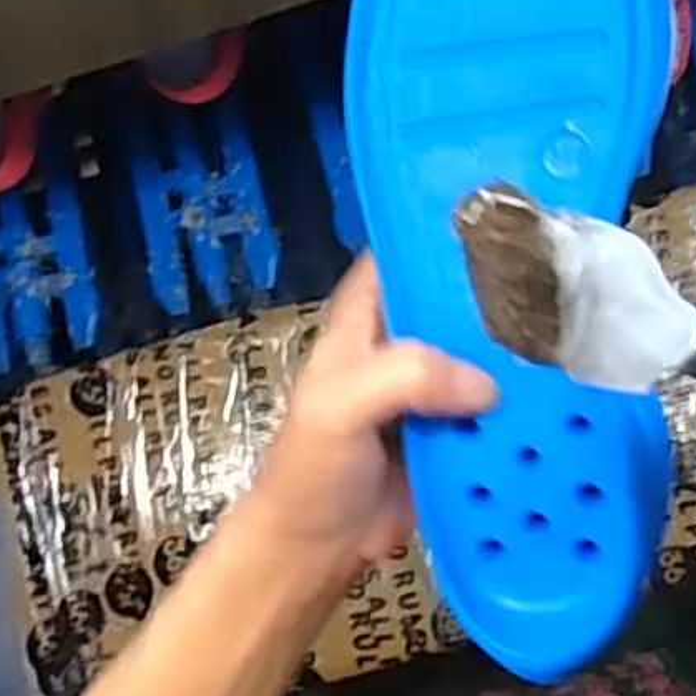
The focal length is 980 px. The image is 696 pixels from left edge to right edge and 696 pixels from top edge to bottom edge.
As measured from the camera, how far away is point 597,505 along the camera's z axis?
11.65 inches

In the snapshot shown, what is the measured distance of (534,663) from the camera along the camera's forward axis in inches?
11.64

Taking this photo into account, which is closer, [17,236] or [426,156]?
[426,156]

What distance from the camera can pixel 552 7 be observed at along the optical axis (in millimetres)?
273

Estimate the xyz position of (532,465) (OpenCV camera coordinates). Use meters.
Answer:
(0.058, 0.037, 0.304)

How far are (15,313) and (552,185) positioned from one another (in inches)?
21.88

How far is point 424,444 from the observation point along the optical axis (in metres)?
0.307

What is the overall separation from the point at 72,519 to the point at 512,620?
17.92 inches

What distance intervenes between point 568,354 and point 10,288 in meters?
0.633

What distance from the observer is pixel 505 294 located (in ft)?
0.615

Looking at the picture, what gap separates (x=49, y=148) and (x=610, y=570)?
0.574 meters

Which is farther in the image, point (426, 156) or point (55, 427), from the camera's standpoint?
point (55, 427)

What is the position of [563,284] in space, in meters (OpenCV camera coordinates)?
(0.041, -0.012, 0.184)

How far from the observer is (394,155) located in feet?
0.990

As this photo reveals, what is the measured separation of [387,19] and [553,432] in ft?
0.448

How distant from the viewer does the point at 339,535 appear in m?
0.327

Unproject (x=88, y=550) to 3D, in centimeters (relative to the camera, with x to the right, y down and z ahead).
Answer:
(-16.8, 13.3, 69.0)

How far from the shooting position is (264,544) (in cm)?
32.1

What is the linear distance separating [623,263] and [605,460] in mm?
123

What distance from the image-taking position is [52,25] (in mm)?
731
